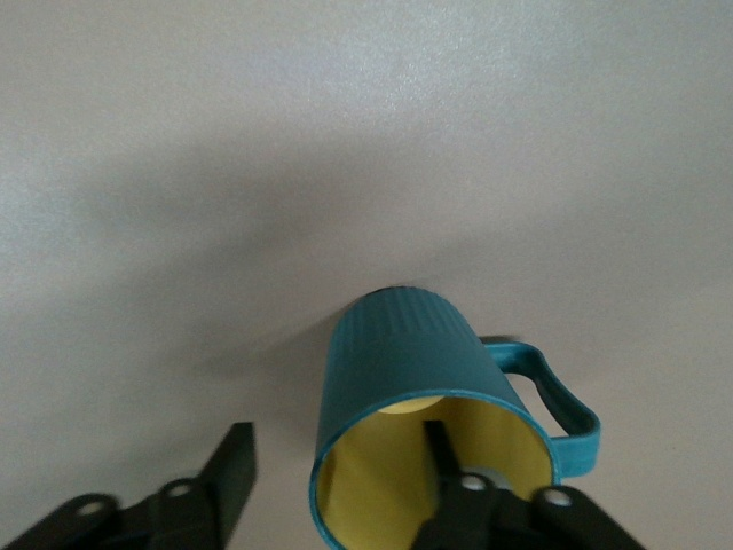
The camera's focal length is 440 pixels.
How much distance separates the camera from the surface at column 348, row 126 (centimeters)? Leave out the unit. 18.9
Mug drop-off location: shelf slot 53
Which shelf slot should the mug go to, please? Slot 53
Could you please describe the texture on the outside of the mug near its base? Fine ridges or grooves
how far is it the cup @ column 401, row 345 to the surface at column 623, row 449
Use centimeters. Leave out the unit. 18.0
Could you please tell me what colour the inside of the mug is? The inside of the mug is yellow.
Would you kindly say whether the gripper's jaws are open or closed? Open
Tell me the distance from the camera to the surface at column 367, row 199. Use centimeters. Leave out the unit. 20.0
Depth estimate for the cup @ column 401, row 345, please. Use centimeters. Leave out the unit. 16.5
